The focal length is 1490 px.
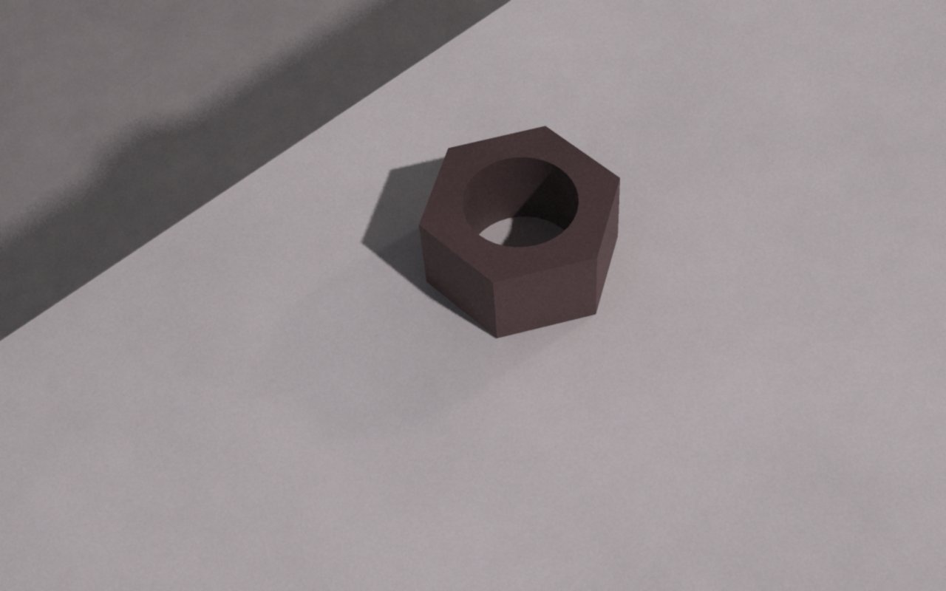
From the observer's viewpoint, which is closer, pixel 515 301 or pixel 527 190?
pixel 515 301

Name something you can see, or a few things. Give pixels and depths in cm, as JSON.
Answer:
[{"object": "nut", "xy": [517, 190], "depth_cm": 33.3}]

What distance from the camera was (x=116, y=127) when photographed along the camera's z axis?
57.31 inches

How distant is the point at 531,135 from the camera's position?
32.8 centimetres

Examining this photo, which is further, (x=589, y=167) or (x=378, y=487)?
(x=589, y=167)

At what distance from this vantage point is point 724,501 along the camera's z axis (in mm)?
295

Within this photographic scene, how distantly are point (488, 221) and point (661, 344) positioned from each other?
0.05m

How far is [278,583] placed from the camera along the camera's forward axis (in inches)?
11.41

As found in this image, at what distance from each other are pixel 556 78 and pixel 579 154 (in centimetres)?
4.8

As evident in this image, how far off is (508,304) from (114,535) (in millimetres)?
93

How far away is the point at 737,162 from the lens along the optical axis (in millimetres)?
347

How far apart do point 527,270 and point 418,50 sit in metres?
1.22

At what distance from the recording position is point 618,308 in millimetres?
324

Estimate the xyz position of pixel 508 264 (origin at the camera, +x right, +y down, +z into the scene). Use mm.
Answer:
(7, -6, 307)

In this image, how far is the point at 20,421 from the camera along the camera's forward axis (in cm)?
31.5

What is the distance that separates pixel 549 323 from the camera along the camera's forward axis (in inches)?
12.65

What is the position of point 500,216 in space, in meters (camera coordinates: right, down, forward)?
(0.006, -0.018, 0.339)

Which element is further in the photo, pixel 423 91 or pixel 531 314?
pixel 423 91
